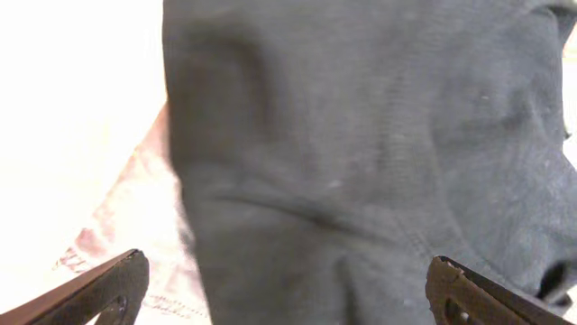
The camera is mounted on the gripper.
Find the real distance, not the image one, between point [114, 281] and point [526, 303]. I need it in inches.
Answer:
3.9in
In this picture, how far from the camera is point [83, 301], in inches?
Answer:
2.6in
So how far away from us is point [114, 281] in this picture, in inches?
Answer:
3.1in
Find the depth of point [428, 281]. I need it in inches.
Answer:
3.8in
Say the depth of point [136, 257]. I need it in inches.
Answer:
3.5in
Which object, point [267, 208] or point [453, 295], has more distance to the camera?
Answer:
point [267, 208]
